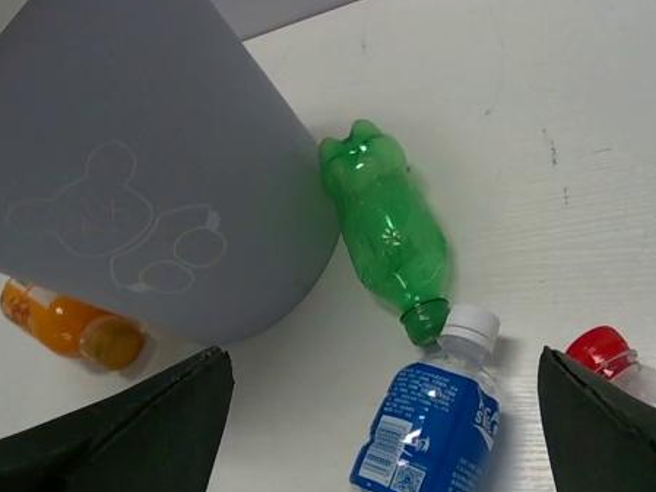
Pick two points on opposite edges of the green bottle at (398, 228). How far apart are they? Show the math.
True span ≈ 6.1 cm
Endpoints: (350, 252), (431, 213)
Span in pixels = √((431 - 350)² + (252 - 213)²) = 90 px
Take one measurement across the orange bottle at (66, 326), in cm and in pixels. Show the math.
True span ≈ 12.6 cm
Endpoints: (0, 302), (138, 353)
Span in pixels = √((138 - 0)² + (353 - 302)²) = 147 px
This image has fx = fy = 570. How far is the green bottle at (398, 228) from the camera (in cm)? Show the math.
Distance = focal length · true span / span in pixels = 570 · 6.1 / 90 = 38.6 cm
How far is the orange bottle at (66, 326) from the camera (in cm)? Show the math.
Distance = focal length · true span / span in pixels = 570 · 12.6 / 147 = 48.9 cm
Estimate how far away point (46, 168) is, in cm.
26.0
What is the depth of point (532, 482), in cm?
30.7
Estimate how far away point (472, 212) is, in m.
0.398
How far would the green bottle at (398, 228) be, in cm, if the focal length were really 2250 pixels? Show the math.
Distance = focal length · true span / span in pixels = 2250 · 6.1 / 90 = 152.5 cm
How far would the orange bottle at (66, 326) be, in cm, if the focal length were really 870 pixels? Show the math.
Distance = focal length · true span / span in pixels = 870 · 12.6 / 147 = 74.6 cm
